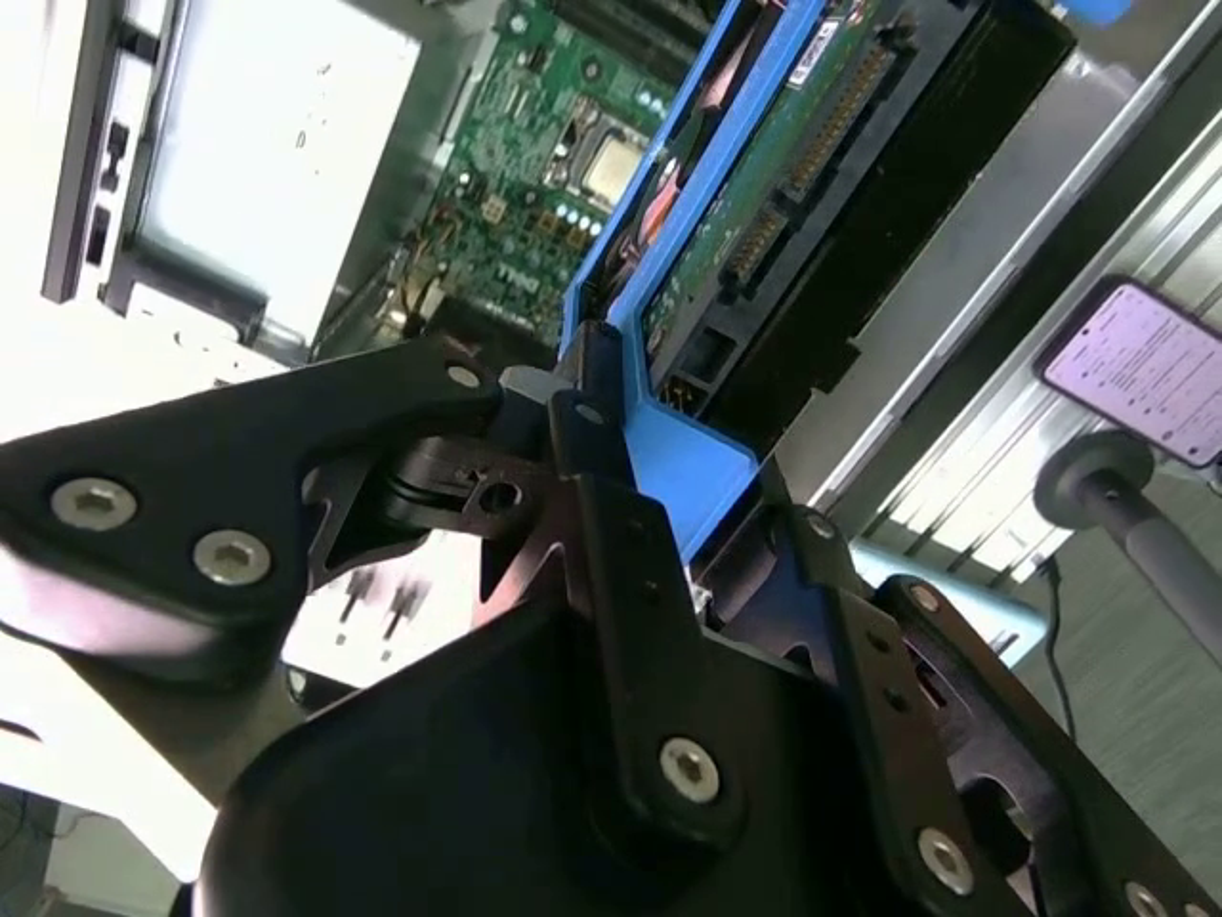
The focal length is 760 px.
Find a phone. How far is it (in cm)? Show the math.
Position in the image: (1138, 362)
Edge pixels: (1120, 425), (1187, 314)
Span in pixels = √((1187 - 1120)² + (425 - 314)²) = 130 px
Actual span ≈ 7.9 cm
Depth = focal length × actual span / span in pixels = 760 × 7.9 / 130 = 46.2 cm
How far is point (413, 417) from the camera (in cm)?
9.8
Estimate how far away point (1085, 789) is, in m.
0.09
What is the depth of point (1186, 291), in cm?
47.0
